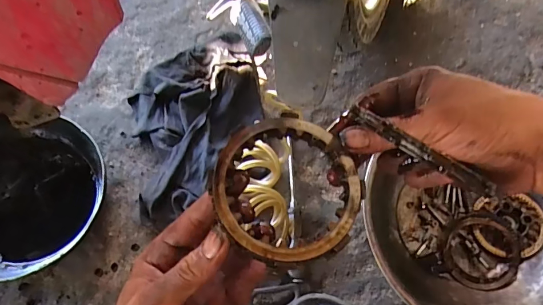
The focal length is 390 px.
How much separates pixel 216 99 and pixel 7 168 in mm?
338

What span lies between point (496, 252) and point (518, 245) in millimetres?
31

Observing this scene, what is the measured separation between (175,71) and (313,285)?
403mm

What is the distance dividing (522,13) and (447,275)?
52.8 cm

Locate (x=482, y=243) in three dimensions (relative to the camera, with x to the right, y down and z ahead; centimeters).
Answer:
(31.9, 13.7, 58.8)

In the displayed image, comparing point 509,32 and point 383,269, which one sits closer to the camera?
point 383,269

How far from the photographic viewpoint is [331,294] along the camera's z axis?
56.2cm

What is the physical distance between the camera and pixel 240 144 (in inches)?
10.99

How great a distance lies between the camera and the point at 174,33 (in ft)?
2.302

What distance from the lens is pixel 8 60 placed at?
11.72 inches

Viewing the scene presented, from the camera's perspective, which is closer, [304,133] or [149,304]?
[149,304]

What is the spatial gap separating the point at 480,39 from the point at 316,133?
1.960 feet

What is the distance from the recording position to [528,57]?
71.7 centimetres

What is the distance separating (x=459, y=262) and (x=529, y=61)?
404 millimetres

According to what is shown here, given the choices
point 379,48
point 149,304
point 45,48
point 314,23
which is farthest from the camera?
point 379,48

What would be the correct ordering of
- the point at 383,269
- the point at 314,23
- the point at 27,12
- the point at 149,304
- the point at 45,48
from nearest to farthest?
the point at 149,304 < the point at 27,12 < the point at 45,48 < the point at 314,23 < the point at 383,269

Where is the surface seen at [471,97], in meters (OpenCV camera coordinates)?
(0.132, -0.036, 0.257)

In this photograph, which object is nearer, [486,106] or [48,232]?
[486,106]

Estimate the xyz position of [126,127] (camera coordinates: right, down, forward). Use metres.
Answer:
(-0.238, -0.041, 0.638)

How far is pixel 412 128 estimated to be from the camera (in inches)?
10.42

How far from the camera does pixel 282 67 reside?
410 millimetres

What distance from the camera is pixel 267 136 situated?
285mm

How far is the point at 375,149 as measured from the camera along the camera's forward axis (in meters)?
0.276
